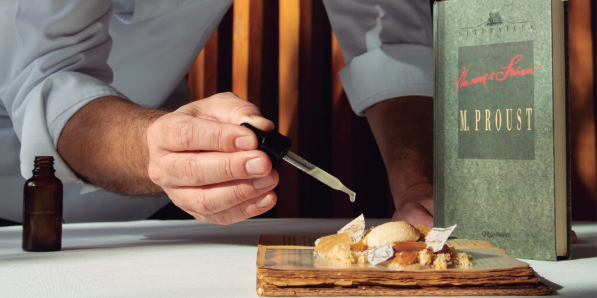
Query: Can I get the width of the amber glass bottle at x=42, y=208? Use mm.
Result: 34 millimeters
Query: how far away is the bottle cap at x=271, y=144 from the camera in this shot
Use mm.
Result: 588 millimeters
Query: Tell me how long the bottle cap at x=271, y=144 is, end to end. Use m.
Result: 0.039 meters
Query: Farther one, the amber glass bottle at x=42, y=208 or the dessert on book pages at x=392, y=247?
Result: the amber glass bottle
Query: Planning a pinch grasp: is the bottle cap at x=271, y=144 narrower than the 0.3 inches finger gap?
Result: no
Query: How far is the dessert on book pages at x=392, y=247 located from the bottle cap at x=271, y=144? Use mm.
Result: 122 millimeters
